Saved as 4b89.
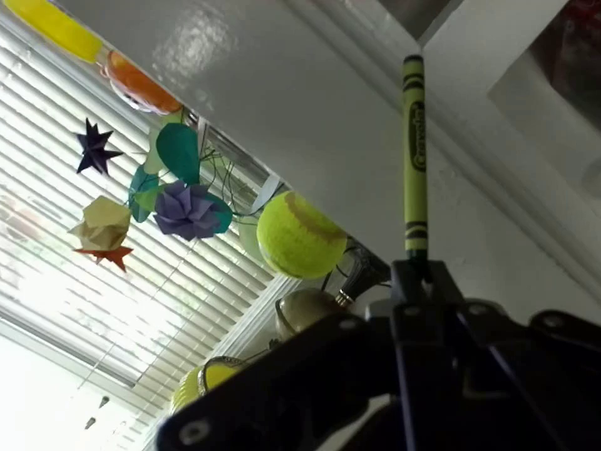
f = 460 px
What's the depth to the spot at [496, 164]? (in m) Roughly 0.246 m from the viewpoint.
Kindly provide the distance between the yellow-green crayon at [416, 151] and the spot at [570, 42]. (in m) roughly 0.551 m
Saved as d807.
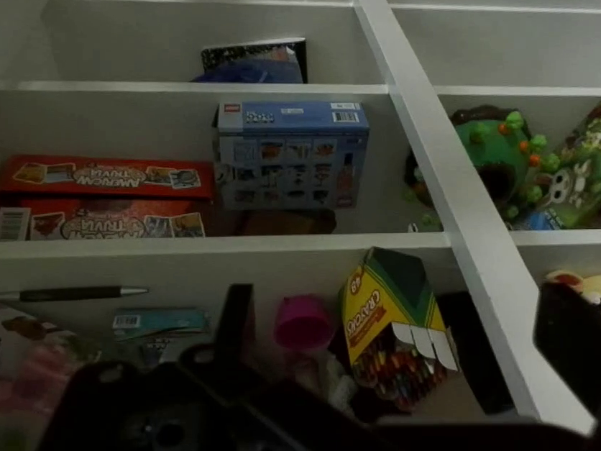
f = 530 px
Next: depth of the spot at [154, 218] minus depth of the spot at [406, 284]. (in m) Close to 0.208 m.
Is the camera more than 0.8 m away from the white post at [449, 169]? no
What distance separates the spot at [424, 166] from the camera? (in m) Approximately 0.559 m.
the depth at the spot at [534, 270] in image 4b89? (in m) Around 0.250 m.
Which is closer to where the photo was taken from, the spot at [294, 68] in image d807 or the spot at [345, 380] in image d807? The spot at [345, 380] in image d807 is nearer.
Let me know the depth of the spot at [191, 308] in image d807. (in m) Roughly 0.514 m from the viewpoint.
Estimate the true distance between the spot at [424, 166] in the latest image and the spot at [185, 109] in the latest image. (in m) They're about 0.318 m apart.
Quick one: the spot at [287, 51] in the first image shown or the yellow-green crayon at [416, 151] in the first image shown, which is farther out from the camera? The spot at [287, 51] in the first image shown is the farther one.
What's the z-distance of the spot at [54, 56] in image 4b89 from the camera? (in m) It's 0.622 m away.
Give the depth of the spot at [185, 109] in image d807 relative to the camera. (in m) It's 0.681 m away.
